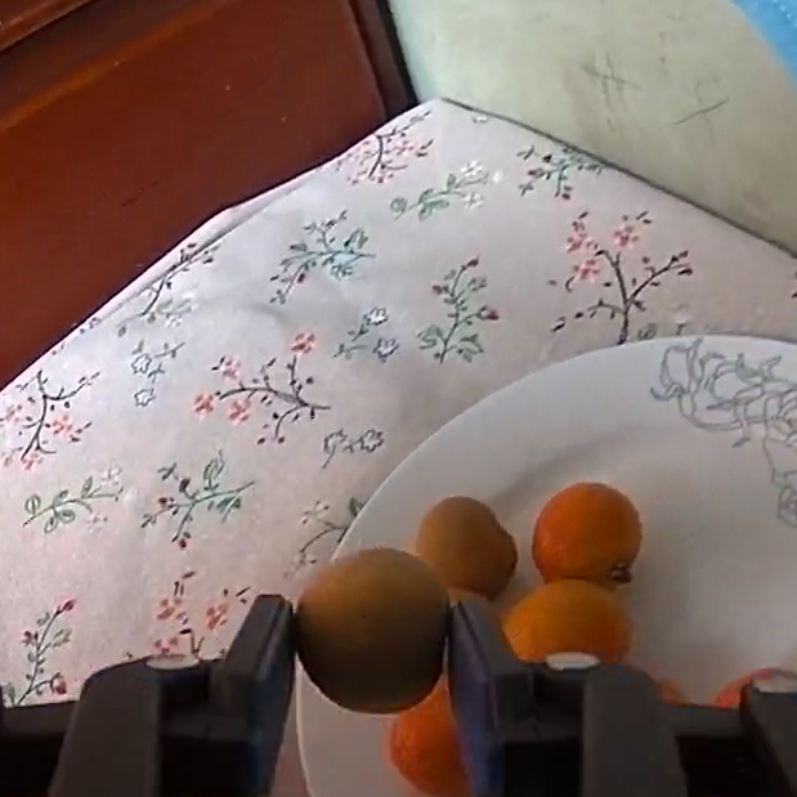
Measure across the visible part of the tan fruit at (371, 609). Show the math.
True size ≈ 2.5 cm
Opposite edges: (371, 549), (371, 712)
Apparent size = 712 - 549 = 163 px
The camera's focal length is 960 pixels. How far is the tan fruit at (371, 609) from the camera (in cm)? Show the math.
Depth = focal length × true size / apparent size = 960 × 2.5 / 163 = 14.7 cm
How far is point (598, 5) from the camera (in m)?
0.331
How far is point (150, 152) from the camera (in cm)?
42.5
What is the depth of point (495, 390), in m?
0.329
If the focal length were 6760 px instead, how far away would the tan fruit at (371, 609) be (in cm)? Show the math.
Depth = focal length × true size / apparent size = 6760 × 2.5 / 163 = 103.7 cm
